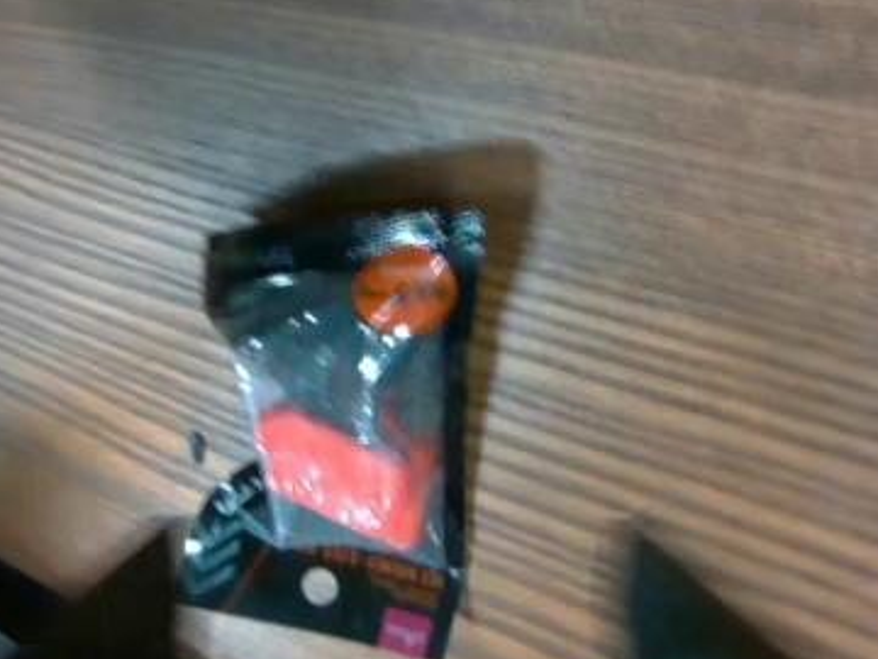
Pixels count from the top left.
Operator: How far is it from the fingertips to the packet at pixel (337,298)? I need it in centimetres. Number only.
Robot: 7.4
